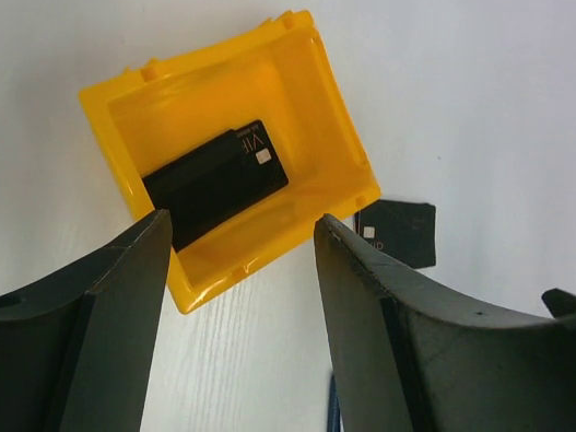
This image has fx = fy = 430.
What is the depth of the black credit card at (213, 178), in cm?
30.3
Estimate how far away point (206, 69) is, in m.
0.234
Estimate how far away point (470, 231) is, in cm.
40.4
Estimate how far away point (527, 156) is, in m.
0.446
